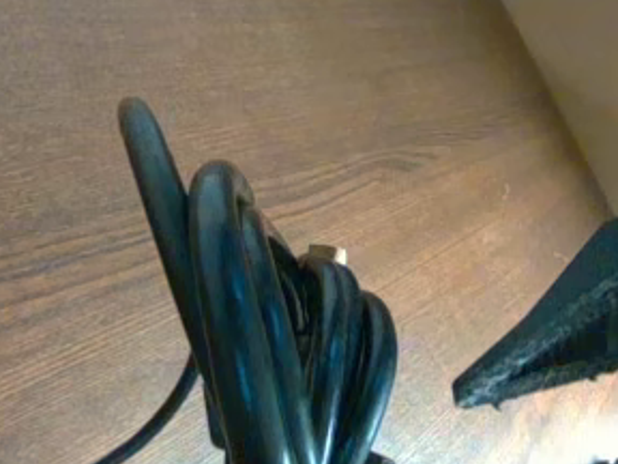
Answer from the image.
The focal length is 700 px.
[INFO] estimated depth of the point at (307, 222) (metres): 0.47
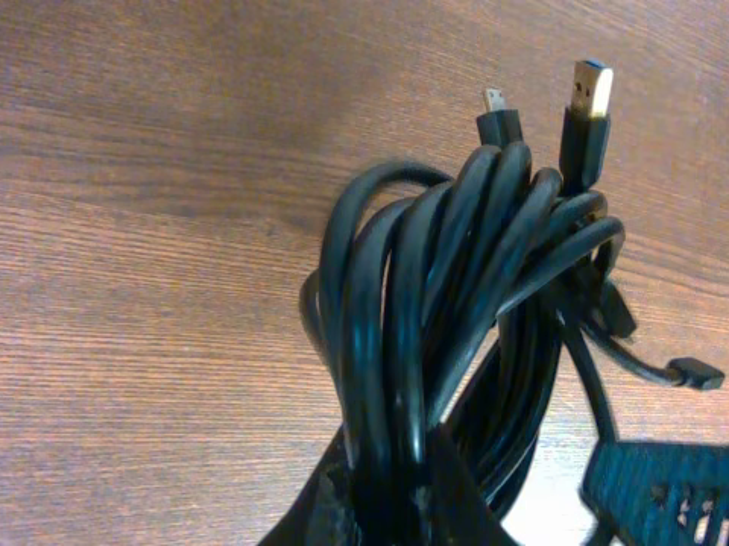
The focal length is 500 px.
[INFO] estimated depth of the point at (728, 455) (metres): 0.11
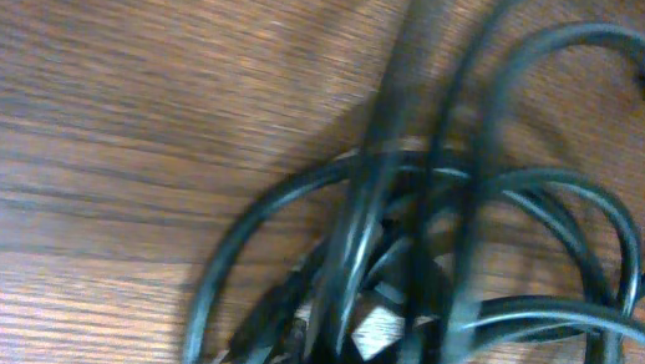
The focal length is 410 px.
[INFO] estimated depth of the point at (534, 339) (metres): 0.14
